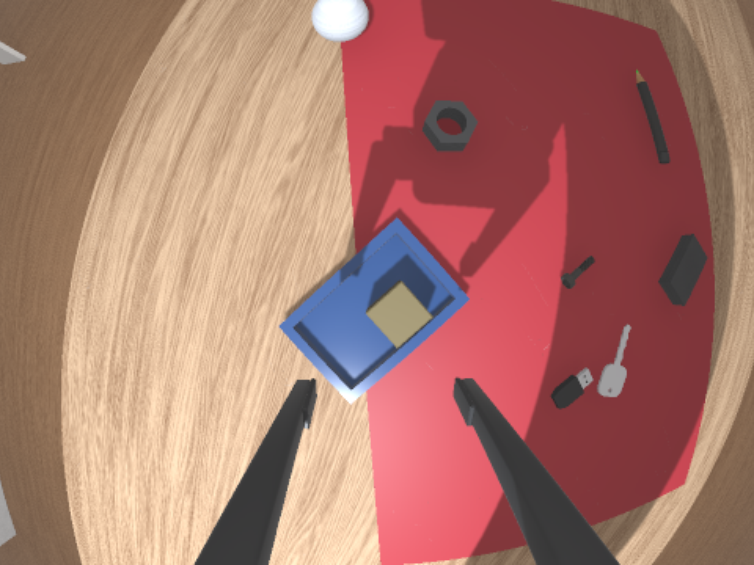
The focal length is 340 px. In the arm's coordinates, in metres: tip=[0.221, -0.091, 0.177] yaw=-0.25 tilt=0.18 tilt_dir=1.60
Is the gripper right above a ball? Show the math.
Ball: at (340, 19)
Where the gripper would land: (384, 348)
Gap right in the image ≈ -0.030 m
Gap up in the image ≈ 0.229 m
Image right, in the arm's axes = (cos(yaw), sin(yaw)) = (cos(-0.25), sin(-0.25)) = (0.969, -0.247)
Image up, in the arm's axes = (-sin(yaw), cos(yaw)) = (0.247, 0.969)
Move = gap right × image right + gap up × image up = -0.030 × (0.969, -0.247) + 0.229 × (0.247, 0.969) = (0.027, 0.229) m
Goal = tip + move = (0.221, -0.091) + (0.027, 0.229) = (0.248, 0.138) m
Distance to move = √(0.027² + 0.229²) = 0.231 m
Lined up (within 0.02 m)? 0.231 ≥ 0.02, so no
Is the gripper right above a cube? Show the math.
Cube: at (398, 314)
Where the gripper would land: (384, 348)
Gap right in the image ≈ 0.008 m
Gap up in the image ≈ 0.026 m
Image right, in the arm's axes = (cos(yaw), sin(yaw)) = (cos(-0.25), sin(-0.25)) = (0.969, -0.247)
Image up, in the arm's axes = (-sin(yaw), cos(yaw)) = (0.247, 0.969)
Move = gap right × image right + gap up × image up = 0.008 × (0.969, -0.247) + 0.026 × (0.247, 0.969) = (0.014, 0.023) m
Goal = tip + move = (0.221, -0.091) + (0.014, 0.023) = (0.235, -0.068) m
Distance to move = √(0.014² + 0.023²) = 0.027 m
Lined up (within 0.02 m)? 0.027 ≥ 0.02, so no
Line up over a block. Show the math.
Block: at (684, 270)
Where the gripper would land: (384, 348)
Gap right in the image ≈ 0.257 m
Gap up in the image ≈ 0.056 m
Image right, in the arm's axes = (cos(yaw), sin(yaw)) = (cos(-0.25), sin(-0.25)) = (0.969, -0.247)
Image up, in the arm's axes = (-sin(yaw), cos(yaw)) = (0.247, 0.969)
Move = gap right × image right + gap up × image up = 0.257 × (0.969, -0.247) + 0.056 × (0.247, 0.969) = (0.263, -0.009) m
Goal = tip + move = (0.221, -0.091) + (0.263, -0.009) = (0.484, -0.100) m
Distance to move = √(0.263² + (-0.009)²) = 0.263 m
Lined up to begin with (within 0.02 m)? 0.263 ≥ 0.02, so no
